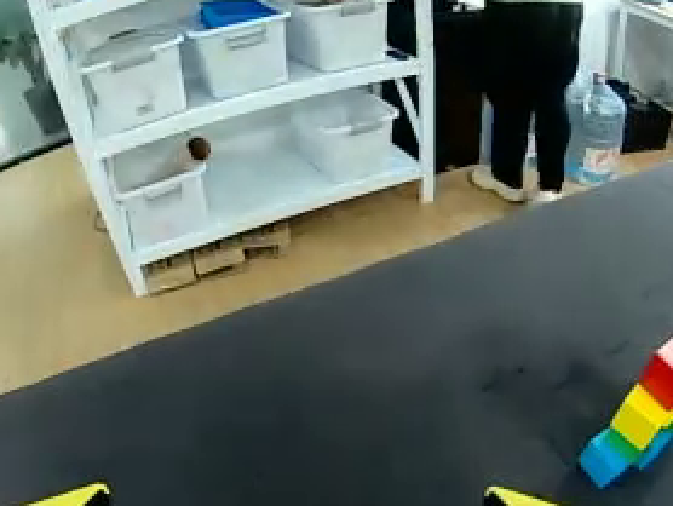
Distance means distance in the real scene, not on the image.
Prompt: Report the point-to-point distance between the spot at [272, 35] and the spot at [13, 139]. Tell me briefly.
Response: They're about 2.12 m apart.

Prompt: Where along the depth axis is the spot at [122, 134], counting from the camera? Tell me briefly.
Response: It's roughly 1.31 m from the lens.

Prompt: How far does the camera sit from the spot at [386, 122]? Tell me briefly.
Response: Depth: 1.71 m.

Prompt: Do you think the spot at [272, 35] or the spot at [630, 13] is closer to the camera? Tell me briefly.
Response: the spot at [272, 35]

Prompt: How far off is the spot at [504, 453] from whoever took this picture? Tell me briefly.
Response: About 0.34 m.

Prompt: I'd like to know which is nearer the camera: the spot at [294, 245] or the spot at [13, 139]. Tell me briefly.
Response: The nearer one is the spot at [294, 245].

